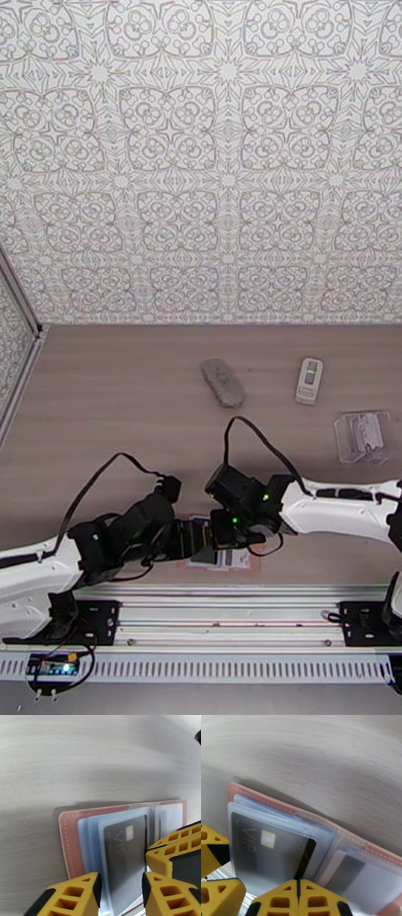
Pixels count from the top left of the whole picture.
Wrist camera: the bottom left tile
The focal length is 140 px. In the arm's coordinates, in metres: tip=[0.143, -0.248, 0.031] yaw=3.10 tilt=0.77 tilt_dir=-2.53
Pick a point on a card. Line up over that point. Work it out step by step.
Card: at (125, 854)
Spot straight below the gripper: (110, 873)
Error right in the picture ≈ 0.016 m
Error up in the picture ≈ 0.014 m
Picture right, in the arm's axes = (cos(yaw), sin(yaw)) = (cos(3.10), sin(3.10)) = (-0.999, 0.042)
Picture up, in the arm's axes = (-sin(yaw), cos(yaw)) = (-0.042, -0.999)
Move = error right * picture right + error up * picture up = 0.016 * (-0.999, 0.042) + 0.014 * (-0.042, -0.999) = (-0.017, -0.013) m
Target = tip + move = (0.143, -0.248) + (-0.017, -0.013) = (0.126, -0.261) m
Distance to move = sqrt((-0.017)^2 + (-0.013)^2) = 0.021 m
Lined up already (within 0.02 m)? 0.021 >= 0.02, so no
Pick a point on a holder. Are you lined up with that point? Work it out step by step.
Holder: at (67, 827)
Spot straight below the gripper: (110, 873)
Error right in the picture ≈ -0.029 m
Error up in the picture ≈ 0.039 m
Picture right, in the arm's axes = (cos(yaw), sin(yaw)) = (cos(3.10), sin(3.10)) = (-0.999, 0.042)
Picture up, in the arm's axes = (-sin(yaw), cos(yaw)) = (-0.042, -0.999)
Move = error right * picture right + error up * picture up = -0.029 * (-0.999, 0.042) + 0.039 * (-0.042, -0.999) = (0.027, -0.040) m
Target = tip + move = (0.143, -0.248) + (0.027, -0.040) = (0.170, -0.288) m
Distance to move = sqrt(0.027^2 + (-0.040)^2) = 0.048 m
Lined up (within 0.02 m)? 0.048 >= 0.02, so no
